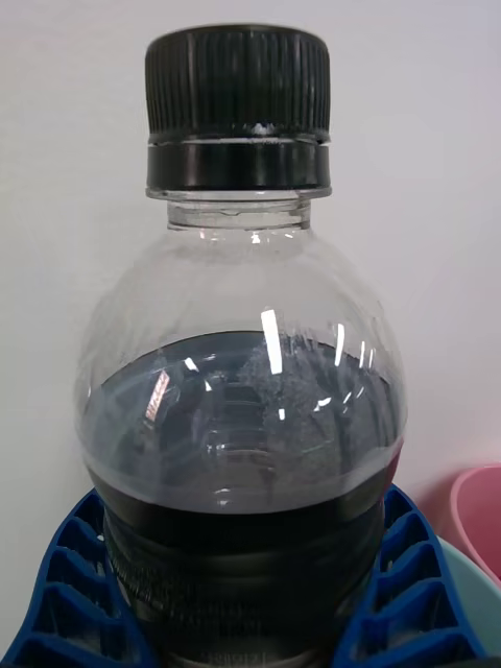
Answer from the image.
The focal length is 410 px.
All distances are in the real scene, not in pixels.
dist the point at (427, 173) to the point at (469, 89) ... 0.05 m.
depth of the point at (427, 173) ... 0.23 m.
distant one of the point at (469, 89), the point at (459, 282) ... The point at (459, 282).
camera range gap the point at (456, 474) over the point at (410, 173) ... 0.12 m.
camera depth of the point at (435, 307) ... 0.26 m.
